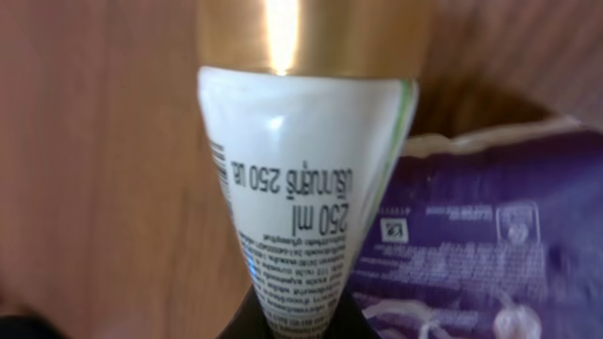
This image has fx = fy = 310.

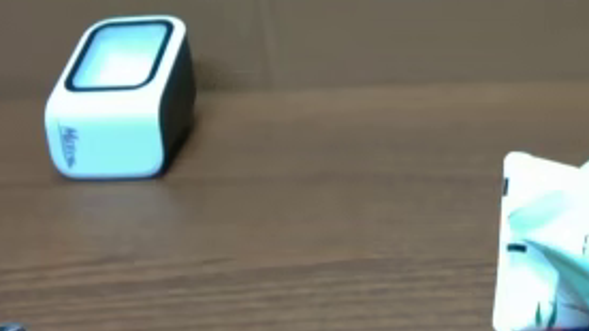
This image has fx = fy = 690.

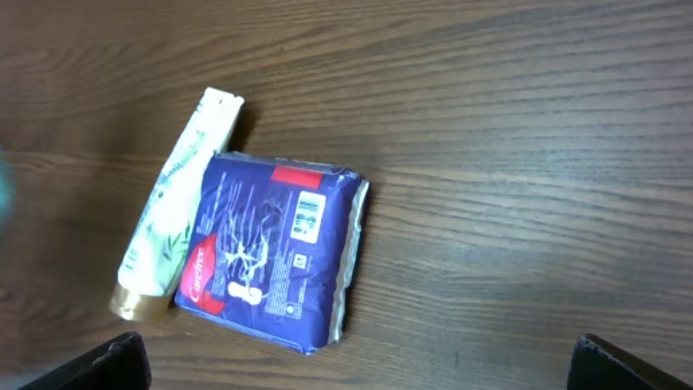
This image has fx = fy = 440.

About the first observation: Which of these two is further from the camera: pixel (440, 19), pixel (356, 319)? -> pixel (440, 19)
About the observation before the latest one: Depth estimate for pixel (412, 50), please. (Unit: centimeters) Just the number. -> 60.9
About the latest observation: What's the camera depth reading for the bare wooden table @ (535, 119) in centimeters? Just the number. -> 30.2
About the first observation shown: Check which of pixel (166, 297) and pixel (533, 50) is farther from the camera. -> pixel (166, 297)
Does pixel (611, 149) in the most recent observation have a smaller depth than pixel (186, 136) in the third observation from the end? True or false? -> False
